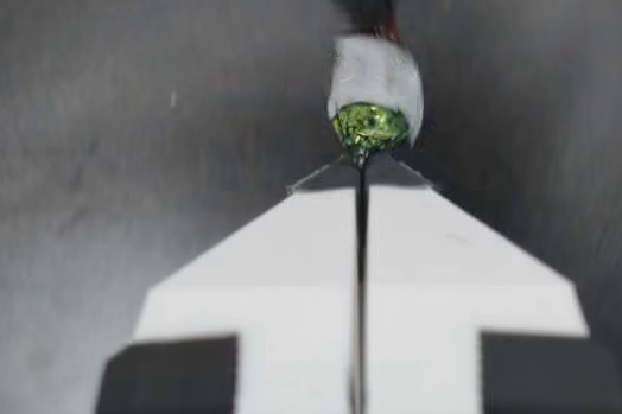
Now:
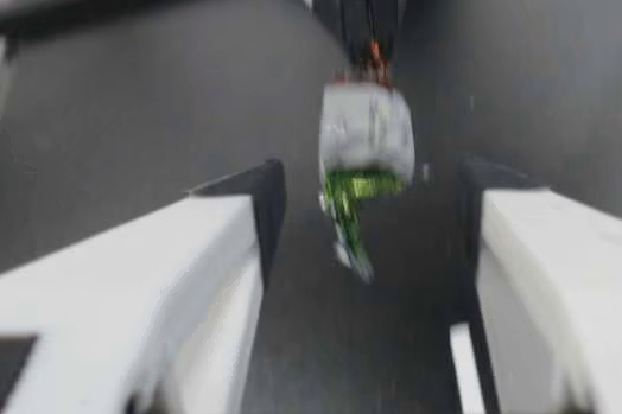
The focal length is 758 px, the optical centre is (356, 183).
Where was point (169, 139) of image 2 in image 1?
[129, 16]
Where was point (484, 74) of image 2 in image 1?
out of view
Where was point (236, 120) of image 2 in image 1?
[201, 0]
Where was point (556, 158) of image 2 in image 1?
[529, 68]
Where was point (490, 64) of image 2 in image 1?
out of view
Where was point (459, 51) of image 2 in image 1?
out of view
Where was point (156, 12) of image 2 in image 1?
out of view
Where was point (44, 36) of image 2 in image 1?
out of view
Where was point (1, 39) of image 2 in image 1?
out of view
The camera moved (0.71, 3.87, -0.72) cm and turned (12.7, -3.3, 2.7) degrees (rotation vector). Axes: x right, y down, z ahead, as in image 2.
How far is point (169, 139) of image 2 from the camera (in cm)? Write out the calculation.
In image 1: (129, 16)
Lens distortion: small
Without the rotation = (129, 16) rotated by (-12.7, 3.3, -2.7) degrees = (177, 197)
Shift in y = 197 - 139 = 58 px
Pixels from centre = 197 - 183 = 14 px
Depth = (focal length * move down - pixels from centre * move ahead) / shift = (758 * 3.87 - 14 * (-0.72)) / 58 = (2933.46 - (-10.08)) / 58 = 2943.54 / 58 = 50.8 cm
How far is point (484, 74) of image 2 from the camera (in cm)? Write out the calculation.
In image 1: out of view, so can't triangulate
Depth ≈ 47.8 cm
